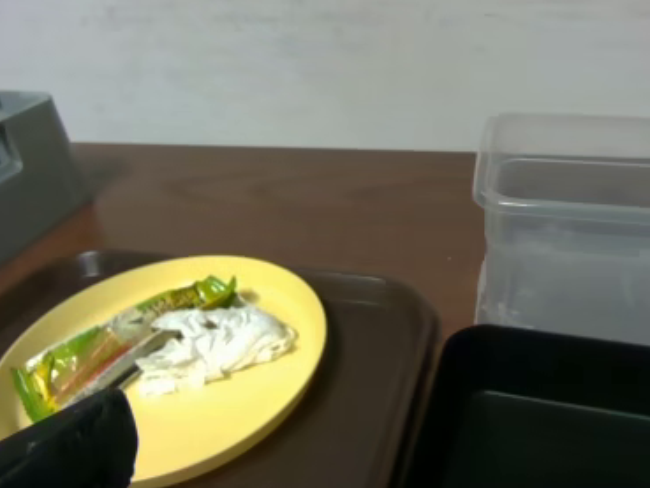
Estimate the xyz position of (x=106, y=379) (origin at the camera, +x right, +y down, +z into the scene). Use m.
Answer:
(-0.118, 0.075, 0.336)

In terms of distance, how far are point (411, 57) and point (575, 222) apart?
0.324 m

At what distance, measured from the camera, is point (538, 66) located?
20.69 inches

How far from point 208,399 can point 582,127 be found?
11.36 inches

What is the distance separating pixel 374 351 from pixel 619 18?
1.262ft

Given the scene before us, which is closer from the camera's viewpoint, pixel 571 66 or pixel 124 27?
pixel 571 66

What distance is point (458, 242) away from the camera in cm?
44.6

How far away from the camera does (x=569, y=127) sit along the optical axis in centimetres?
36.6

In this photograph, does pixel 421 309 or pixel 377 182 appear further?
pixel 377 182

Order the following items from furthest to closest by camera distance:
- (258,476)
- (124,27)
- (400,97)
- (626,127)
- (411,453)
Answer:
(124,27), (400,97), (626,127), (258,476), (411,453)

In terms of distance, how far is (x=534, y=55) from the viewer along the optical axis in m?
0.521

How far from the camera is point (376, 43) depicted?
21.99 inches

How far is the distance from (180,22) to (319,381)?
1.431 feet

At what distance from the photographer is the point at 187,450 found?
0.301m

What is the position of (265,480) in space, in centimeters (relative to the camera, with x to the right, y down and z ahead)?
(-2.8, 11.4, 28.5)

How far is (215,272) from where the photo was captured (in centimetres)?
40.9

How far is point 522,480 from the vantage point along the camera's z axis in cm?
26.2

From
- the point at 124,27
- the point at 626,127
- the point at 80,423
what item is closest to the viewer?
the point at 80,423

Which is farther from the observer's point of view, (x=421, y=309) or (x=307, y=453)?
(x=421, y=309)

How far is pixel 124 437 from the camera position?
0.337 ft

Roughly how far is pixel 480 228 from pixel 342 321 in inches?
6.16

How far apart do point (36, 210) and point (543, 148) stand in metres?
0.423

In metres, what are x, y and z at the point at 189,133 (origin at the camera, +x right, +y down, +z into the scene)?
(-0.150, -0.126, 0.673)
